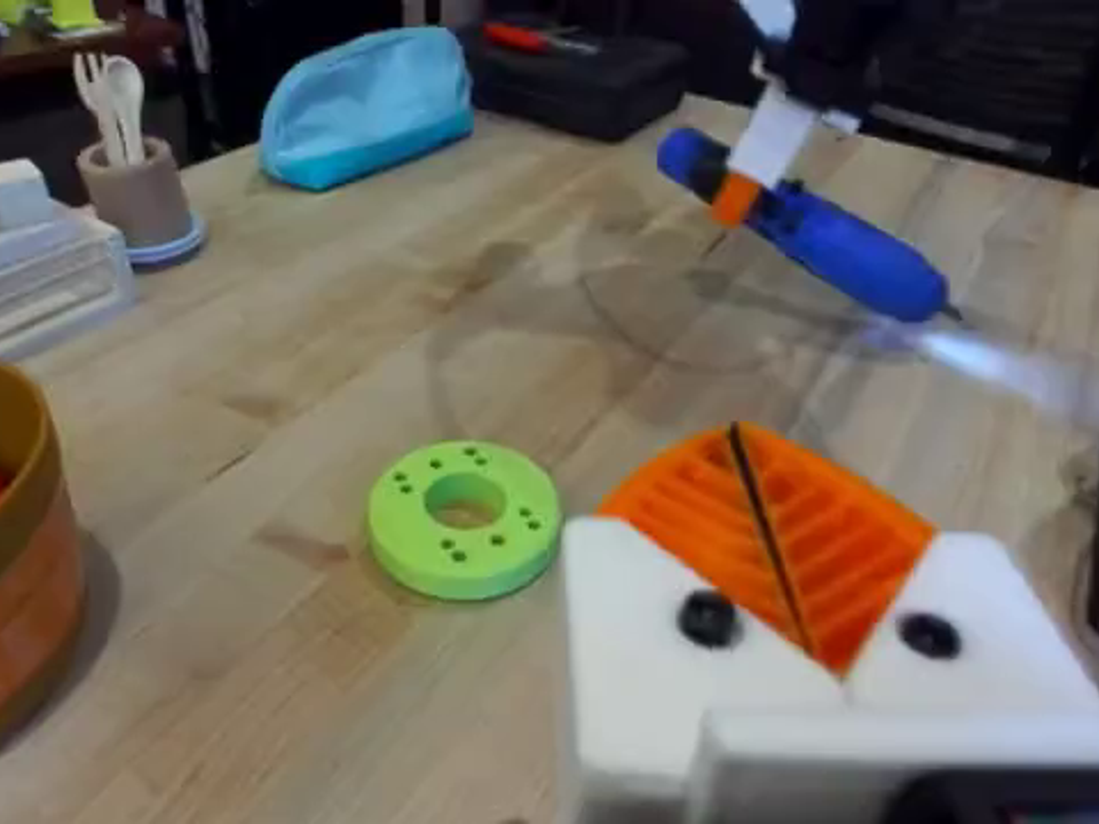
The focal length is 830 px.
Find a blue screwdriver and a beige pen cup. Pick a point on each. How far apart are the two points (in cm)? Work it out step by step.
Blue screwdriver: at (857, 259), depth ~ 51.7 cm
Beige pen cup: at (140, 202), depth ~ 54.7 cm
Difference in the image plane ~ 46.0 cm
Depth difference = 54.7 - 51.7 = 3.0 cm
Distance = sqrt(difference in the image plane**2 + depth difference**2) = sqrt(46.0**2 + 3.0**2) = 46.1 cm
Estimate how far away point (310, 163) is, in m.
0.666
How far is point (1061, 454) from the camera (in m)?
0.466
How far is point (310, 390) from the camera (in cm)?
47.3
